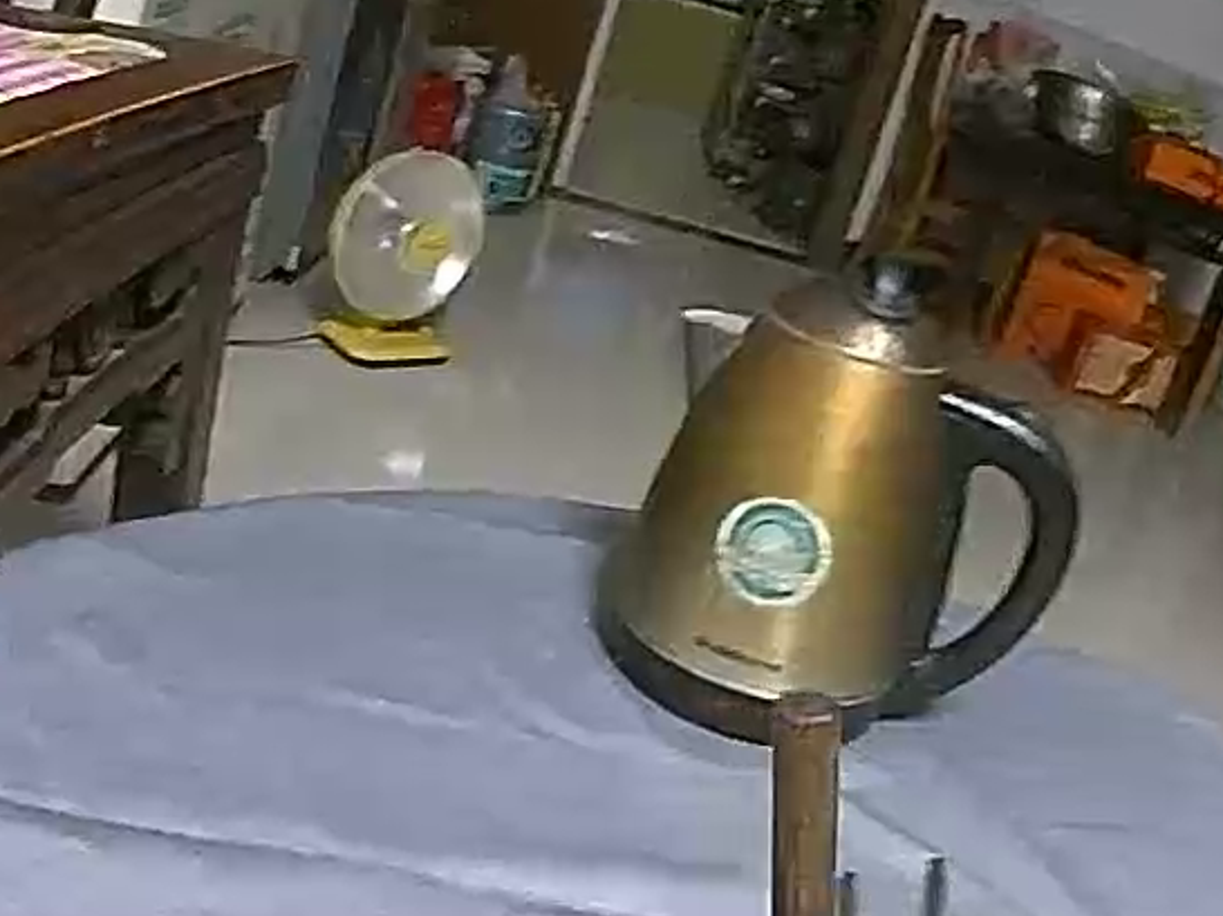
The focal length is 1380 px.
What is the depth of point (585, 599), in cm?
75.3
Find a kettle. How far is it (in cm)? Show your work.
Position in the image: (782, 558)
Opposite edges: (638, 686), (984, 397)
Size in the image = sqrt((984 - 638)**2 + (686 - 397)**2) = 451 px
Physical size ~ 22.1 cm
Distance = focal length * physical size / size in the image = 1380 * 22.1 / 451 = 67.6 cm
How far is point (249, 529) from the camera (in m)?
0.694
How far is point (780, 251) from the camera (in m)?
4.743
